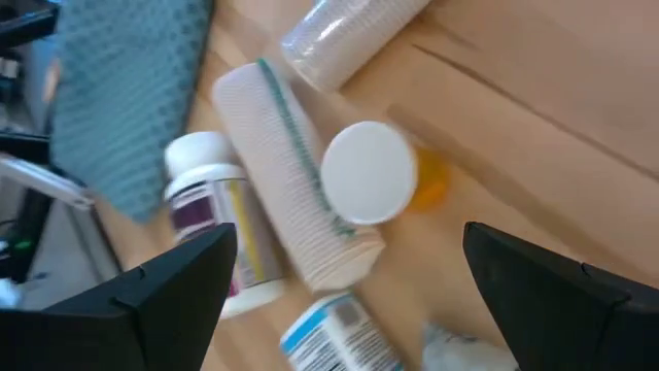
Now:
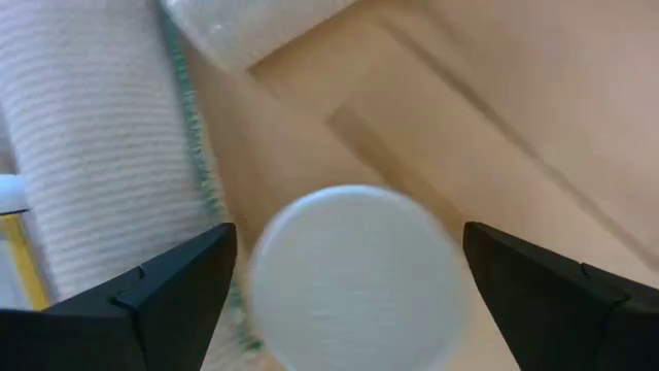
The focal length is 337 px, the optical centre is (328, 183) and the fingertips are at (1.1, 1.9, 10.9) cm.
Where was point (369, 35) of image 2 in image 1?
[410, 58]
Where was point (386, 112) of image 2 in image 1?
[422, 101]
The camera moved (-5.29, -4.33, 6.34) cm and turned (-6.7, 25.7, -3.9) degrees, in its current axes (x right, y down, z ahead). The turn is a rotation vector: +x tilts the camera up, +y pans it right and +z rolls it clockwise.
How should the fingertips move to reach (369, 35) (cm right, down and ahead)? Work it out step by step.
Match in image 1: (410, 58)
Lens distortion: small
Corrected for the turn = (410, 58) rotated by (6.7, -25.7, 3.9) degrees = (267, 13)
Parallax in x = 267 - 369 = -102 px
Pixels from centre = 267 - 328 = -61 px
Depth = (focal length * move right - pixels from centre * move ahead) / parallax = (337 * (-5.29) - (-61) * 6.34) / (-102) = (-1782.73 - (-386.74)) / (-102) = -1395.99 / (-102) = 13.7 cm
Right of the camera = (x - centre x) * depth / focal length = (369 - 328) * 13.7 / 337 = 1.7 cm
Down from the camera = (y - centre y) * depth / focal length = (35 - 183) * 13.7 / 337 = -6.0 cm
Offset = (right, down, depth) - fingertips = (1.7, -6.0, 13.7) - (1.1, 1.9, 10.9) = (0.6, -7.9, 2.8) cm
Between the fingers? no
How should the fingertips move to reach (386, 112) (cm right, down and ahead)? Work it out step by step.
Match in image 1: (422, 101)
Lens distortion: small
Corrected for the turn = (422, 101) rotated by (6.7, -25.7, 3.9) degrees = (275, 62)
Parallax in x = 275 - 386 = -111 px
Pixels from centre = 275 - 328 = -53 px
Depth = (focal length * move right - pixels from centre * move ahead) / parallax = (337 * (-5.29) - (-53) * 6.34) / (-111) = (-1782.73 - (-336.02)) / (-111) = -1446.71 / (-111) = 13.0 cm
Right of the camera = (x - centre x) * depth / focal length = (386 - 328) * 13.0 / 337 = 2.2 cm
Down from the camera = (y - centre y) * depth / focal length = (112 - 183) * 13.0 / 337 = -2.7 cm
Offset = (right, down, depth) - fingertips = (2.2, -2.7, 13.0) - (1.1, 1.9, 10.9) = (1.1, -4.6, 2.1) cm
Between the fingers? no
